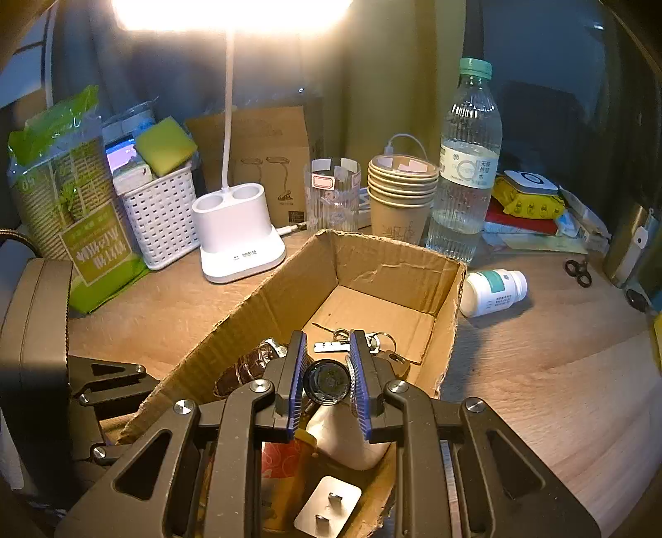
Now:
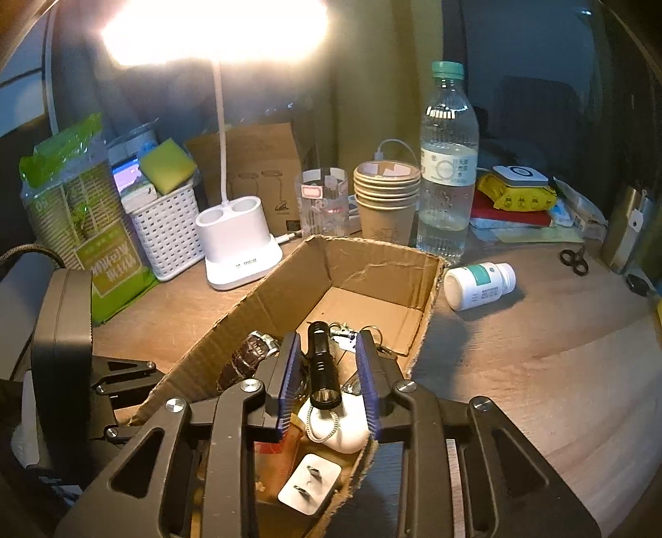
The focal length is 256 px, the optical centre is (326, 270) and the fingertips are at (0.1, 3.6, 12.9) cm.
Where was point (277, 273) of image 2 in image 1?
[284, 270]
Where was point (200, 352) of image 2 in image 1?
[198, 359]
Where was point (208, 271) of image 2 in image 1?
[203, 261]
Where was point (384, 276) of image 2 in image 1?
[397, 277]
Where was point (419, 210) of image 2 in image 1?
[433, 210]
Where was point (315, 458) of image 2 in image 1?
[332, 481]
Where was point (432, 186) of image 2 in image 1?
[451, 186]
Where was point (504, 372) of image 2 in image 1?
[514, 382]
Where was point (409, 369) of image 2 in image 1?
[438, 385]
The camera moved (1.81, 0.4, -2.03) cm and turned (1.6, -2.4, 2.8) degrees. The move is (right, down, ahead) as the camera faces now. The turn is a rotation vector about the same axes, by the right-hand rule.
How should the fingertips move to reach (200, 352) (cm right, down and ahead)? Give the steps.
Same point in image 1: (198, 359)
Lens distortion: too large to triangulate
Depth by eye: about 15.3 cm
Right of the camera: about -8.6 cm
Down from the camera: about 5.6 cm
Offset = (right, down, depth) - fingertips = (-8.6, 5.6, 15.3) - (0.1, 3.6, 12.9) = (-8.7, 2.0, 2.4) cm
Is that point where the fingertips would close? no
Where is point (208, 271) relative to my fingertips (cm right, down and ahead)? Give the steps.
Same point in image 1: (203, 261)
Lens distortion: small
Corrected for the turn = (203, 261) rotated by (-1.6, 2.4, -2.8) degrees = (216, 274)
Parallax in x = 216 - 208 = 8 px, too small to triangulate
Depth by eye: about 30.7 cm
Right of the camera: about -15.3 cm
Down from the camera: about 0.1 cm
Offset = (right, down, depth) - fingertips = (-15.3, 0.1, 30.7) - (0.1, 3.6, 12.9) = (-15.4, -3.5, 17.8) cm
Is that point where the fingertips would close? no
